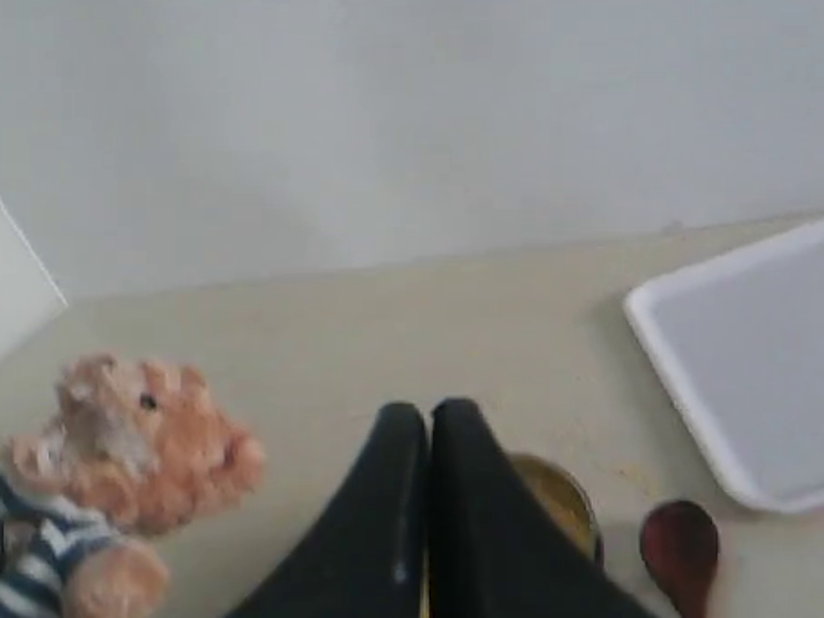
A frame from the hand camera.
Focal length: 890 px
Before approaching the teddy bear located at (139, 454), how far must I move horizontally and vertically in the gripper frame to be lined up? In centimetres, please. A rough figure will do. The sideways and vertical offset from the gripper's axis to the teddy bear located at (139, 454) is 16 centimetres left and 22 centimetres down.
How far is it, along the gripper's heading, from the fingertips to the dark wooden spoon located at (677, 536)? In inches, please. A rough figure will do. Looking down the gripper's axis, the fingertips are behind the dark wooden spoon located at (677, 536) by 11 inches.
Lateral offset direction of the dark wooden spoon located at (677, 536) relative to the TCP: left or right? To grasp the dark wooden spoon located at (677, 536), the jaws have to slide right.
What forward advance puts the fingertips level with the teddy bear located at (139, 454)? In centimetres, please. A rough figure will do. Along the gripper's pointing direction, the teddy bear located at (139, 454) lies ahead of the fingertips by 33 centimetres.
